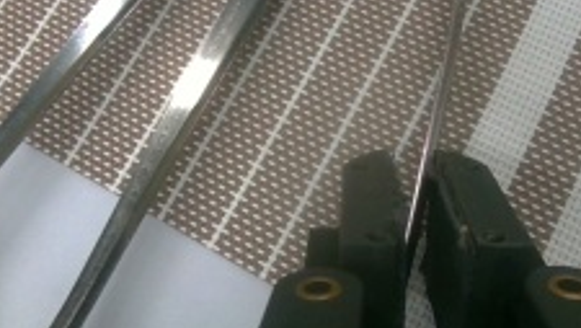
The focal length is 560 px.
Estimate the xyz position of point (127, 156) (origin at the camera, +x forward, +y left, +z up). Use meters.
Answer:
(0.127, 0.035, 0.002)

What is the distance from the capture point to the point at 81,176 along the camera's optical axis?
12.9cm

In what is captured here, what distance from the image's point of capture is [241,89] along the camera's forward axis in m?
0.13

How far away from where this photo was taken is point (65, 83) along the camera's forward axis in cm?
12.4

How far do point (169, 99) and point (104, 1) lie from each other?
0.080ft

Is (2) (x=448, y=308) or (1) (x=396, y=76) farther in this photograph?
(1) (x=396, y=76)

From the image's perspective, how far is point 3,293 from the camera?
0.12 metres

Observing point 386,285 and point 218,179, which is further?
point 218,179

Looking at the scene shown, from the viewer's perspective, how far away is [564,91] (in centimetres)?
11.2

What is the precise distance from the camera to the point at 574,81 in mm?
112

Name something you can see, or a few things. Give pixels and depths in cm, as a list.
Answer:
- metal utensil [450,52]: 11.8 cm
- striped placemat [329,68]: 12.3 cm

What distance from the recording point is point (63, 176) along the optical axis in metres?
0.13

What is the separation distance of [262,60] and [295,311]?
0.246ft

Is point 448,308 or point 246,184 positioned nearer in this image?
point 448,308

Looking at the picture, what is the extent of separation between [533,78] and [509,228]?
0.06 m

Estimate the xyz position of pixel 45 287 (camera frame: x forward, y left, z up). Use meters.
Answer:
(0.124, 0.051, -0.026)

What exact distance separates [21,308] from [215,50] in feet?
0.22

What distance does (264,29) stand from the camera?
0.13 metres
